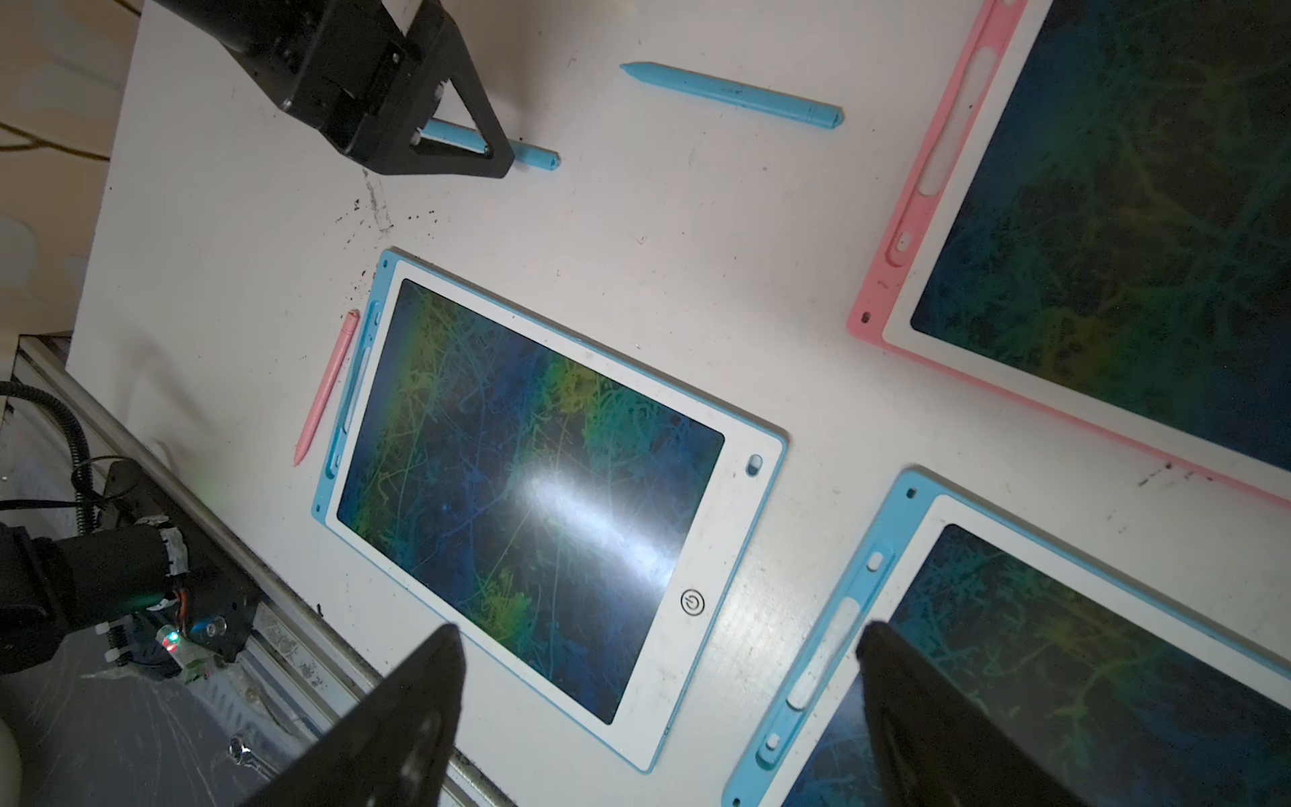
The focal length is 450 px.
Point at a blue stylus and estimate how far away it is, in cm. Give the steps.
Pixel: (760, 99)
Edges: (622, 64), (842, 120)
Size in the image = sqrt((842 - 622)^2 + (120 - 64)^2) = 227 px
Actual size ≈ 12.1 cm
Distance = focal length * actual size / size in the image = 450 * 12.1 / 227 = 24.0 cm
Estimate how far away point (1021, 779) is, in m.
0.062
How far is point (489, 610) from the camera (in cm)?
28.1
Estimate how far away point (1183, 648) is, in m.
0.174
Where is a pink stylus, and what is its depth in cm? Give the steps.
Pixel: (351, 317)
Edges: (296, 465), (356, 309)
Size in the image = sqrt((356 - 296)^2 + (465 - 309)^2) = 167 px
Actual size ≈ 12.3 cm
Distance = focal length * actual size / size in the image = 450 * 12.3 / 167 = 33.1 cm
